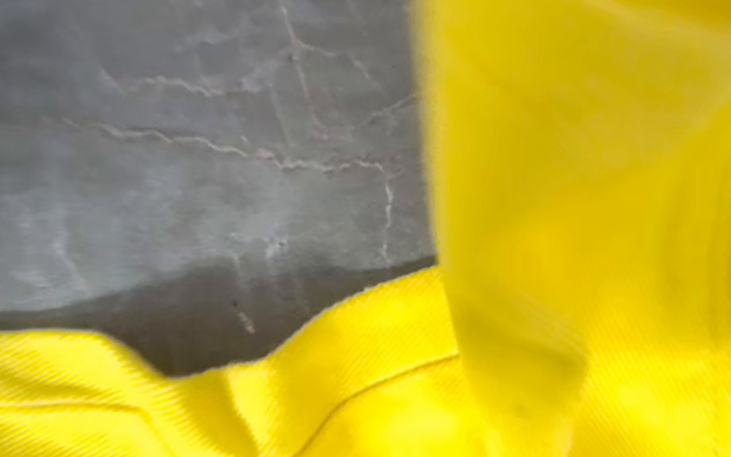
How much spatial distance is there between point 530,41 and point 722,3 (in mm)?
39

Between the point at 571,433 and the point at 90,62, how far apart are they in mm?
130

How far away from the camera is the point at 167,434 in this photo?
14.1 centimetres

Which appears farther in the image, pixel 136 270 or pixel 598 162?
pixel 136 270

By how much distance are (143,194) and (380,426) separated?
0.074 metres

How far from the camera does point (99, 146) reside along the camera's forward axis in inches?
5.53

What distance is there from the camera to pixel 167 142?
0.138 m

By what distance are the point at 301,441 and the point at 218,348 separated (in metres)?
0.029

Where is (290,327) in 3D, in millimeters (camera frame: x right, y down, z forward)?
(-17, 22, 141)

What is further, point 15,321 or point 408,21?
point 15,321

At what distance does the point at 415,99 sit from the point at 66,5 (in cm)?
7.7

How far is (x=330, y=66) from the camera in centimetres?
12.9

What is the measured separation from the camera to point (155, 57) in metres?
0.135

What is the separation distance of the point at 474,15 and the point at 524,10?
0.034 ft

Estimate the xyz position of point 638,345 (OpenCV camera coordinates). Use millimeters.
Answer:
(61, 24, 121)

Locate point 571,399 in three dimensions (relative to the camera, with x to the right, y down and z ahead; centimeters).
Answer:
(4.7, 3.6, 12.4)

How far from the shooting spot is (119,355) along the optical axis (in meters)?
0.143

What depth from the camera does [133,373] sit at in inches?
5.61

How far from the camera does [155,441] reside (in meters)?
0.143

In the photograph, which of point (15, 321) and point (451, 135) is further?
point (15, 321)

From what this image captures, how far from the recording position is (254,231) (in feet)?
0.454
